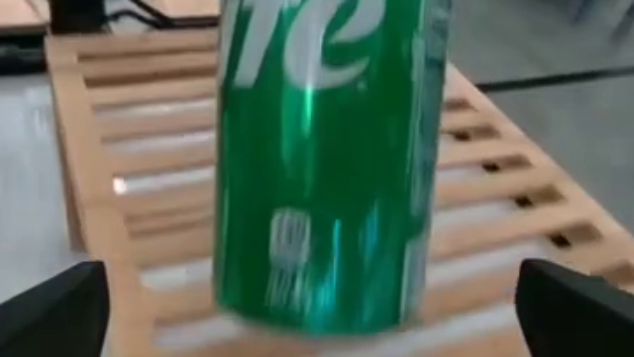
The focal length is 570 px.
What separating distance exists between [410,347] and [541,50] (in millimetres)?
3146

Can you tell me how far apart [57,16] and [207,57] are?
0.864 ft

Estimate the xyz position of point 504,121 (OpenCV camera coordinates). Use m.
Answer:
(0.112, -0.034, 0.360)

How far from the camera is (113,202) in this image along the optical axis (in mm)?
244

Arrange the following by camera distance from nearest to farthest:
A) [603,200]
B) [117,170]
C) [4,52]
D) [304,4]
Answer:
[304,4]
[117,170]
[4,52]
[603,200]

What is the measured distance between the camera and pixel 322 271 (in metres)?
0.152

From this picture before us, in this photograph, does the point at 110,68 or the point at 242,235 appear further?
the point at 110,68

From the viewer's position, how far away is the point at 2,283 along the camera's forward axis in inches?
15.48

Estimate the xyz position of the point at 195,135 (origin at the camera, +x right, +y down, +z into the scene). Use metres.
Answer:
(-0.065, -0.023, 0.302)

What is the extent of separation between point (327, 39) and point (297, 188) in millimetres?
38

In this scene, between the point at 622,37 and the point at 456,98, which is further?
the point at 622,37

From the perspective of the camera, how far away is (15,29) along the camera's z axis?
607 mm

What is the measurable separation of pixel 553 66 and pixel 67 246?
292.6cm

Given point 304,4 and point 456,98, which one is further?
point 456,98

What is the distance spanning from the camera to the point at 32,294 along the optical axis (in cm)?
8.4

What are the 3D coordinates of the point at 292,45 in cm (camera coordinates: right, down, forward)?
(-0.6, -3.3, 14.3)

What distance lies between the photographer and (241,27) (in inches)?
5.89

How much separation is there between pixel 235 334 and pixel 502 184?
0.173 m

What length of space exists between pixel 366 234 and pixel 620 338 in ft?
0.242

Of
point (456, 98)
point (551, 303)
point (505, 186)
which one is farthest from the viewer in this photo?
point (456, 98)

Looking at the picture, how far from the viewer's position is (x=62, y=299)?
83 mm

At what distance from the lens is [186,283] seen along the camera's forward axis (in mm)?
228

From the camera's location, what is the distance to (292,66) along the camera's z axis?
14.4 centimetres
